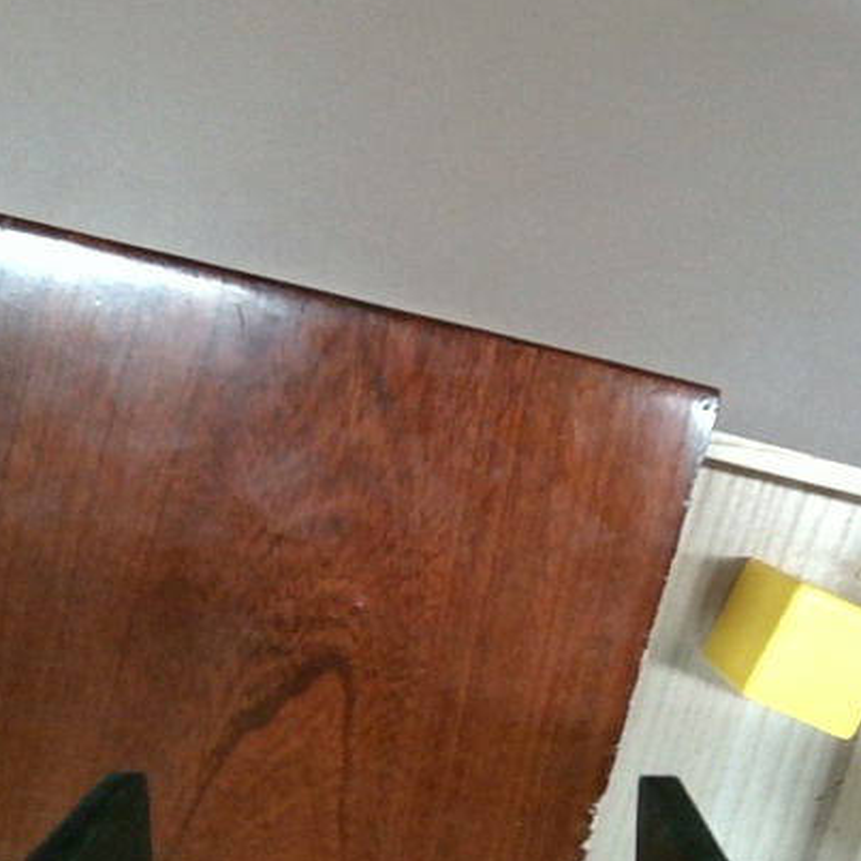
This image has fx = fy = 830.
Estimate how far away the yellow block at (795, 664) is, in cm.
31.8
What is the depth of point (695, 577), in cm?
36.1
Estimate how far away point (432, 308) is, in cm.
46.6
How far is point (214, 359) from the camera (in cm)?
26.4
